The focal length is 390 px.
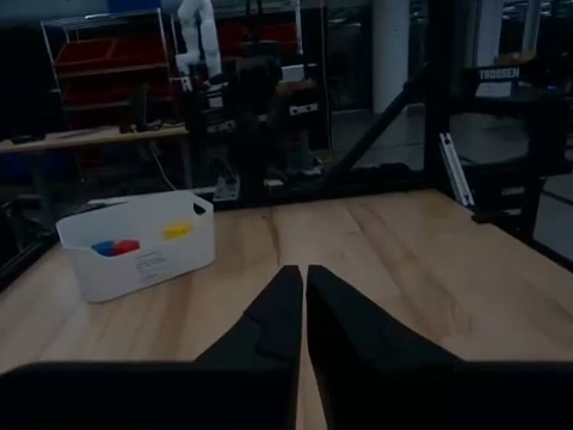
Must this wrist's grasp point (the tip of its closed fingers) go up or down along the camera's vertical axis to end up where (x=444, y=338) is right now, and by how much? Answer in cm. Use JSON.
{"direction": "down", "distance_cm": 9.6}

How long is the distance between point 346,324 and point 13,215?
2609 mm

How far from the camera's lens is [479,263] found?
1.606 ft

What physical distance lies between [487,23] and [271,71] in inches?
223.95

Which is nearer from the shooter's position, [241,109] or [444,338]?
[444,338]

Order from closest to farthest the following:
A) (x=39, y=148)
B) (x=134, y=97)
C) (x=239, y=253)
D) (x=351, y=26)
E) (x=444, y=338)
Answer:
(x=444, y=338) < (x=239, y=253) < (x=39, y=148) < (x=134, y=97) < (x=351, y=26)

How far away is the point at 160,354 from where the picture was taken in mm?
373

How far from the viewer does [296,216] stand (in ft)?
2.266

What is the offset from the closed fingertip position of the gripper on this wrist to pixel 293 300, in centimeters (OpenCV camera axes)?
(-0.5, -0.2, -2.8)

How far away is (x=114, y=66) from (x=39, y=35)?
73.5 cm

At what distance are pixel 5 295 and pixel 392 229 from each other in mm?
562

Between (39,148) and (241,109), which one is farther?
(39,148)

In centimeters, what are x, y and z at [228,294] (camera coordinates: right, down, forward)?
(-7.0, 9.7, 46.6)

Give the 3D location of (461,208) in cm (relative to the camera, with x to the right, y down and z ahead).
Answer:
(29.7, -1.1, 66.6)

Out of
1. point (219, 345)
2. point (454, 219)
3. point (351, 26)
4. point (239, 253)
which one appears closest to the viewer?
point (219, 345)

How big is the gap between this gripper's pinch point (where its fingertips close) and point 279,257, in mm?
442

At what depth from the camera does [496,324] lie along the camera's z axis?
37.9cm

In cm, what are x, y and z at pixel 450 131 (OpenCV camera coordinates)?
(32.7, -16.5, 78.1)

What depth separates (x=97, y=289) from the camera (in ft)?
1.503

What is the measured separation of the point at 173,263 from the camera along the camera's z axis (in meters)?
0.500

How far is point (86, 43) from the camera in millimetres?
3473

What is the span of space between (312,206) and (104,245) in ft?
1.214

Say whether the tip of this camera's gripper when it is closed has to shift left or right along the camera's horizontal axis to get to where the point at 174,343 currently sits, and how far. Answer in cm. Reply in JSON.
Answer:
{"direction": "left", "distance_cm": 12.0}

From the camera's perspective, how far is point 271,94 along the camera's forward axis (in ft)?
1.895

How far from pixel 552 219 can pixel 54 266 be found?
9.966 ft

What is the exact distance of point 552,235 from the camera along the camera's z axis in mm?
2471

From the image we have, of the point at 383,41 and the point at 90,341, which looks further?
the point at 383,41
